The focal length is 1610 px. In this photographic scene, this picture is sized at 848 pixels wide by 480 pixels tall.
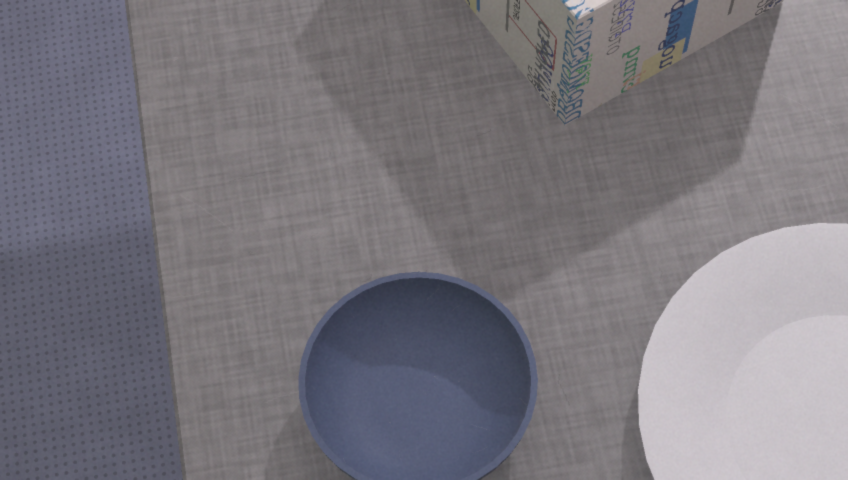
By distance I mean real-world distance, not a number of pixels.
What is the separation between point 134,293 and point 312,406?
1056mm

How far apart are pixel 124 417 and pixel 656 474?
1058 mm

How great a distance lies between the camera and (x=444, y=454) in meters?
0.74

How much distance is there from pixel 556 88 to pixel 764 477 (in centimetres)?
21.6

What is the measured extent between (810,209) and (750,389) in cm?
10.5

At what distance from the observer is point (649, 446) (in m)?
0.72

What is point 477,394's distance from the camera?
2.469ft

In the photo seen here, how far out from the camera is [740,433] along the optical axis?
0.74 meters

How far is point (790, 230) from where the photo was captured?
2.535 ft

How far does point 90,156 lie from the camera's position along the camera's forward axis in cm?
183.3

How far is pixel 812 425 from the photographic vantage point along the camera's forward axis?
743 millimetres

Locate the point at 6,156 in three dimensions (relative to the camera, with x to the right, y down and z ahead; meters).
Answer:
(-0.474, -0.095, 1.835)

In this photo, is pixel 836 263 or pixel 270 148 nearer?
pixel 836 263

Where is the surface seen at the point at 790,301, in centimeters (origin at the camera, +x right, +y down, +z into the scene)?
(17.4, 2.9, 76.8)

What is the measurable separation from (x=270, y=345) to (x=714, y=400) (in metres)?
0.21

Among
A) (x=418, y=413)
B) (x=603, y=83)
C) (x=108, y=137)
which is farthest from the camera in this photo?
(x=108, y=137)

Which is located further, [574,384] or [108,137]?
[108,137]

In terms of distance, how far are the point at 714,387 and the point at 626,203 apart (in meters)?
0.11

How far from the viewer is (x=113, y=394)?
1.70 metres

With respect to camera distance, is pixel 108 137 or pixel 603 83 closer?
pixel 603 83

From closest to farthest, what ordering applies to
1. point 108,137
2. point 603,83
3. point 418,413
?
point 418,413, point 603,83, point 108,137

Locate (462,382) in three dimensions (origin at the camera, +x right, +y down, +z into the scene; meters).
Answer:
(0.018, 0.067, 0.755)

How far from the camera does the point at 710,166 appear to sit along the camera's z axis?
811mm
